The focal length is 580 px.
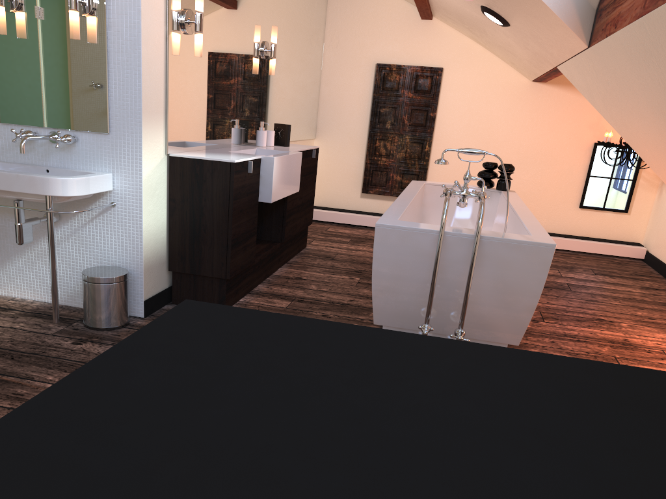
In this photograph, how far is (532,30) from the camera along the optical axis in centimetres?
355

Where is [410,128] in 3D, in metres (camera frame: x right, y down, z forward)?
(0.77, -1.45, 5.79)

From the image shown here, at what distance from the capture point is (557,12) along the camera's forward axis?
9.50 feet

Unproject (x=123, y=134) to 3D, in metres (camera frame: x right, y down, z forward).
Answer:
(-1.01, -0.67, 2.78)

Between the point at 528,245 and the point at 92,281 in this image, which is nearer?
the point at 528,245

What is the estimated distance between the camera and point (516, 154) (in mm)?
5688

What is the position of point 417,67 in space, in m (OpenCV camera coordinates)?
(0.83, -2.00, 5.62)

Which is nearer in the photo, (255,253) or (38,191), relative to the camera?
(38,191)

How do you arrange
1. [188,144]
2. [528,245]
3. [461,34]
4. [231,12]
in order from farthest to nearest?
[461,34], [231,12], [188,144], [528,245]

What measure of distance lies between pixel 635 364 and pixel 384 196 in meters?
3.50

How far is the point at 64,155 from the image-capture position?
2874 mm

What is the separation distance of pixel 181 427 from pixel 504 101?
5.57 meters

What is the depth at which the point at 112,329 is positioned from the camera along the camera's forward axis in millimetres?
2855

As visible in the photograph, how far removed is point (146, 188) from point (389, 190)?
11.5 ft

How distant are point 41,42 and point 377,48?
3685 mm

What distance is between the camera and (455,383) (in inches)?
32.5

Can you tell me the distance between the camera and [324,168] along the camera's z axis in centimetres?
613

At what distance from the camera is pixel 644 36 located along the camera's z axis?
2.22 metres

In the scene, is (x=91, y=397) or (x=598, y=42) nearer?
(x=91, y=397)

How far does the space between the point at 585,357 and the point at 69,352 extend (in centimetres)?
255

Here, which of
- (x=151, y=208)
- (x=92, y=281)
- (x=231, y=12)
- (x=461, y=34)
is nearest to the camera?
(x=92, y=281)

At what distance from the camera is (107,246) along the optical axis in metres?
2.97

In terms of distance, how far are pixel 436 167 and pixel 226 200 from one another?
3.36 meters
